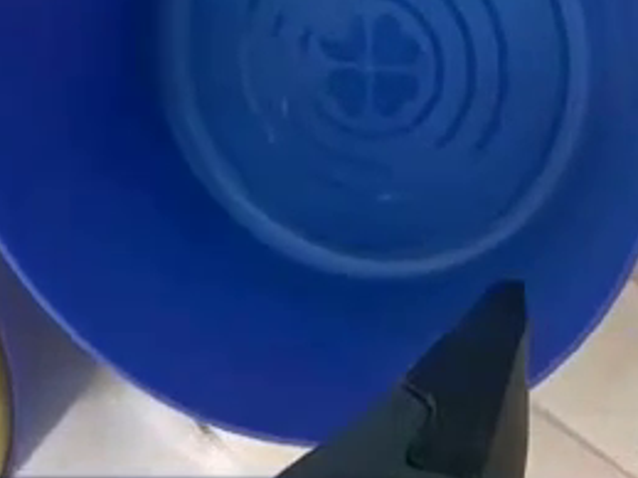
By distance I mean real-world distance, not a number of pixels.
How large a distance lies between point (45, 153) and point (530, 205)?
0.09 metres

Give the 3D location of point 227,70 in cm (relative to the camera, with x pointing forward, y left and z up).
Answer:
(17.4, 1.8, 3.5)

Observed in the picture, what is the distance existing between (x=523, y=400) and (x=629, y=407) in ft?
0.40

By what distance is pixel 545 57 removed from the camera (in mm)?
146

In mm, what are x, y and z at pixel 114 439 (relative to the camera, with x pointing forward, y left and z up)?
(281, 62, -63)

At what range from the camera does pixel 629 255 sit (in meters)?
0.11

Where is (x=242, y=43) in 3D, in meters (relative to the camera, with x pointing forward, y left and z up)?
(0.171, 0.015, 0.041)

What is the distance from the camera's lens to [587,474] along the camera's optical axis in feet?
0.67

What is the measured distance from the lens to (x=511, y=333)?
0.09 m

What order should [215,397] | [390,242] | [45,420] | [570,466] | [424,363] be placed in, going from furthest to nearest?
[45,420] > [570,466] > [390,242] > [215,397] > [424,363]

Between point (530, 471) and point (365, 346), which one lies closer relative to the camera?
point (365, 346)

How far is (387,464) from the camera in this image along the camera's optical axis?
0.204ft

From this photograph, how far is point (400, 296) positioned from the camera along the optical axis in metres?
0.17

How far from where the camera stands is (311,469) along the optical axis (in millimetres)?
63

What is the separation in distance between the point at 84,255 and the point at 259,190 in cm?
3.7

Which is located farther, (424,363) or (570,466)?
(570,466)

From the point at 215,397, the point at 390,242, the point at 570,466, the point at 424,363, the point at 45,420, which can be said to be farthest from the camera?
the point at 45,420

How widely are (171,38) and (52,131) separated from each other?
0.099 feet

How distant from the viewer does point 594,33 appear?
0.436 feet

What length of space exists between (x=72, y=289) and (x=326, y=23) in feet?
0.23

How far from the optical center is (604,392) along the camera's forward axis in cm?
19.6

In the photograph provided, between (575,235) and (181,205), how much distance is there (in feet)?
0.27

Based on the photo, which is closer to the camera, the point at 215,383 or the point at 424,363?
the point at 424,363
